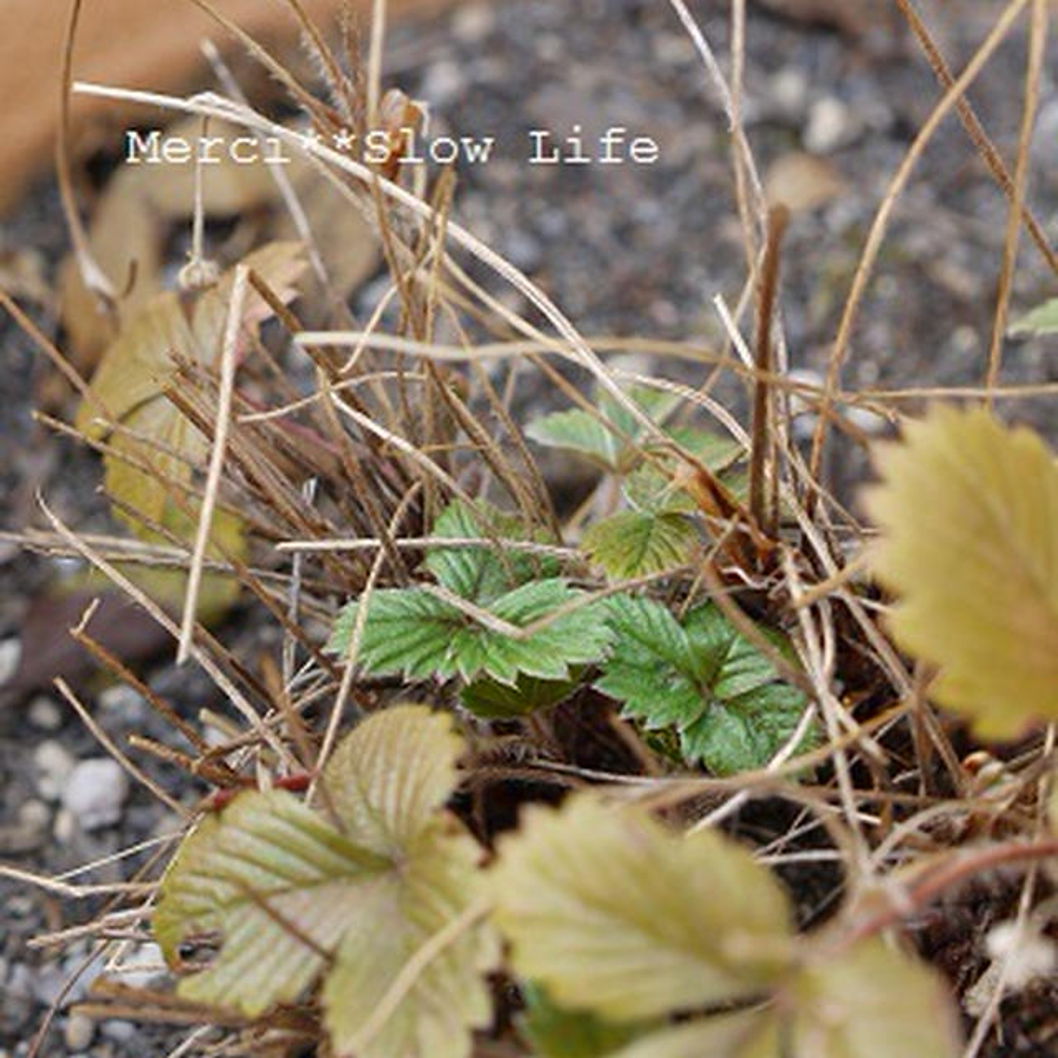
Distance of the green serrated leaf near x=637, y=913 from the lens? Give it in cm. 23.6
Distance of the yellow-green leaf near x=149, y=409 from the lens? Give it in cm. 34.4
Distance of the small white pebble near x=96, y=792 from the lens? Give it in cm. 37.1
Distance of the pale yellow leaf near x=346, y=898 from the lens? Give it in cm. 26.9
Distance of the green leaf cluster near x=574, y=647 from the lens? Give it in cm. 28.9
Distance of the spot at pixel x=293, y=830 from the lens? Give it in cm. 27.1
